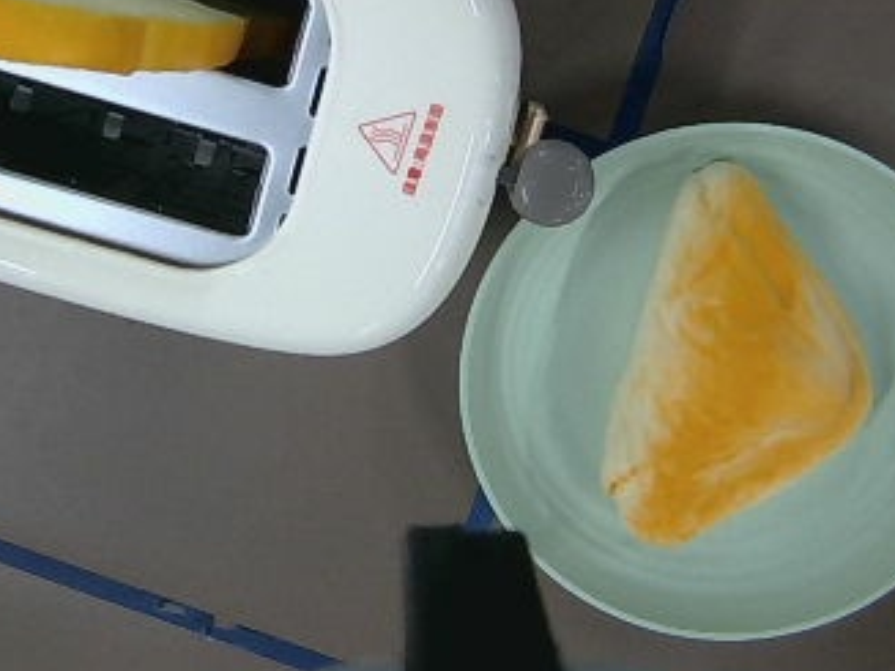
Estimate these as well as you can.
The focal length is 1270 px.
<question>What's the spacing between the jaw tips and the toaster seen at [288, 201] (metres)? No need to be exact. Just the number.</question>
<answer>0.19</answer>
